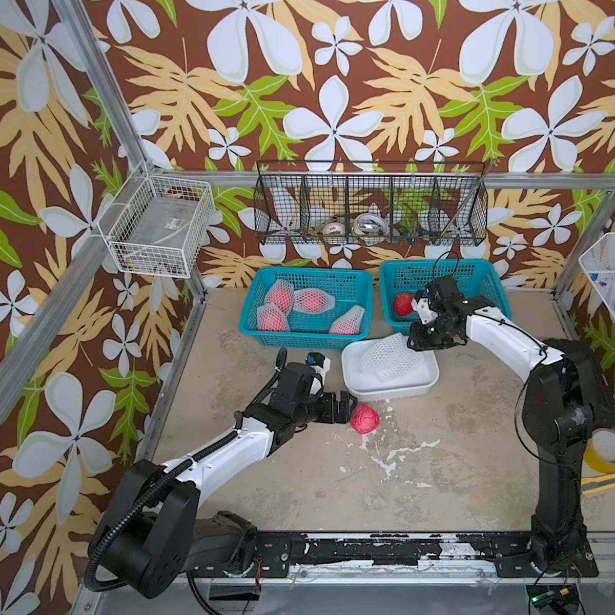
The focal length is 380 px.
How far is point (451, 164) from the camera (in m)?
0.938
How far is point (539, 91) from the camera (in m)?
0.810
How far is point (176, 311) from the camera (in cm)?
112.4
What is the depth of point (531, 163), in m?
0.936
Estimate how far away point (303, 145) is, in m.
0.900
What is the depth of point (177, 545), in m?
0.429
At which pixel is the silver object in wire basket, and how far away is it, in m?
(369, 225), 0.984 m
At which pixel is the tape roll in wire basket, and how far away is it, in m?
(333, 229), 0.976 m
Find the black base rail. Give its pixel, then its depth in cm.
(512, 556), 75.4 cm
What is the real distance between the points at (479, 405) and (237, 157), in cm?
87.5
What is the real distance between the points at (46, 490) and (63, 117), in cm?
67.2
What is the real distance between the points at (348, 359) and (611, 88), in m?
0.853
